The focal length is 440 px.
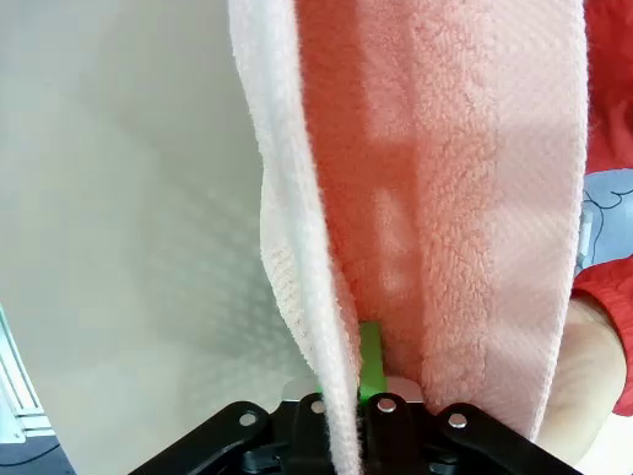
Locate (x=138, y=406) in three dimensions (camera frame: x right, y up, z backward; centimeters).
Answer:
(-21.6, -20.3, -47.9)

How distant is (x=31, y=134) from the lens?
1.201 feet

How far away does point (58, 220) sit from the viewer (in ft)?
1.304

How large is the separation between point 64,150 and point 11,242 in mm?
116

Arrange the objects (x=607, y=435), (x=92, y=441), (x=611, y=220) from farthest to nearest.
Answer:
(x=611, y=220)
(x=607, y=435)
(x=92, y=441)

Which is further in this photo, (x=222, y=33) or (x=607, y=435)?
(x=607, y=435)

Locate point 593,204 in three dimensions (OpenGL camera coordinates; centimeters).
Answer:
(125.1, 15.1, -173.6)

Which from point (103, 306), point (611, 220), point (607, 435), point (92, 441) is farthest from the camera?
point (611, 220)

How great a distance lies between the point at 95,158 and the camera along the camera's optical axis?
0.392m

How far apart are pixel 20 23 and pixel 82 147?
0.486ft

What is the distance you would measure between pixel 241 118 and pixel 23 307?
0.313m

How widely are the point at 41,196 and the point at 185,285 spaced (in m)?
0.179

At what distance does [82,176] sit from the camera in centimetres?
39.3

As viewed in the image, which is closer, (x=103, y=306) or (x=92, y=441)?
(x=103, y=306)

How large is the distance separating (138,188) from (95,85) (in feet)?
0.363

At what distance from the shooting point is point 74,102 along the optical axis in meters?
0.370

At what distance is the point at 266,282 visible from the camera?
1.556 feet

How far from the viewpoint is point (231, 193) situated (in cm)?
43.7

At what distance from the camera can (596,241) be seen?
1.820 metres

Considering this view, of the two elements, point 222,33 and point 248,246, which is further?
point 248,246

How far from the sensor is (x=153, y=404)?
48.3 cm

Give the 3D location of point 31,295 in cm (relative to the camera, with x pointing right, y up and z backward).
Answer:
(-30.9, -6.2, -40.9)

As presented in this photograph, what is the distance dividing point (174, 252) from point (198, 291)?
50 millimetres
